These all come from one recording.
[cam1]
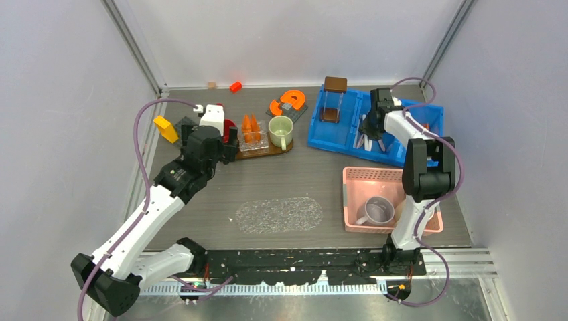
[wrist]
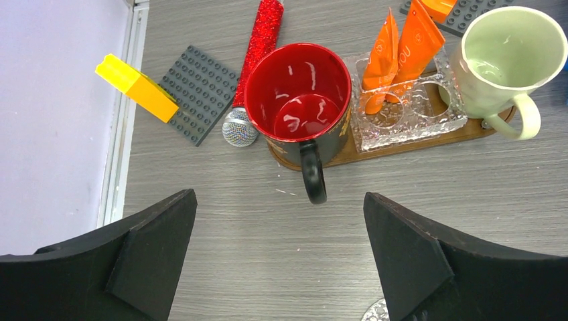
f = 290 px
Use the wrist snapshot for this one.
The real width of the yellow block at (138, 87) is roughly 3.6 centimeters.
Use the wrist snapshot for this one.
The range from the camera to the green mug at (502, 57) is 32.6 centimeters.
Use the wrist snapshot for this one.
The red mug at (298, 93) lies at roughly 37.1 centimeters from the camera.
